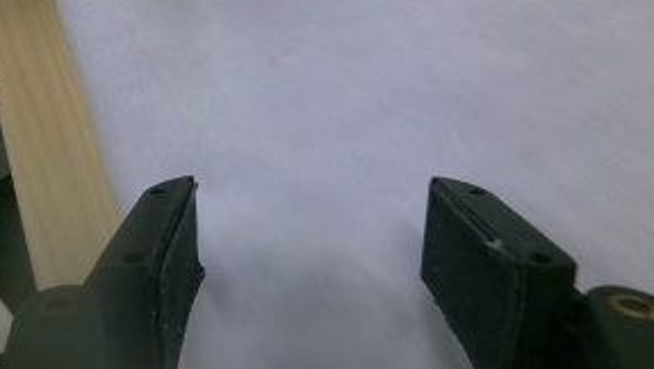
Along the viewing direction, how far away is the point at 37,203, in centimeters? Maybe 16.8cm.
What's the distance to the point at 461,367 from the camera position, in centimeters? Estimated at 10.9cm.
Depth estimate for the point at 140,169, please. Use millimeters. The point at 140,169 sits about 144mm away.
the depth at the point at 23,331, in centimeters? That's 5.6cm.
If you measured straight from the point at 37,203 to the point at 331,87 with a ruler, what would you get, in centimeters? About 11.3cm apart.
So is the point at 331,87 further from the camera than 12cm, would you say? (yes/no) yes
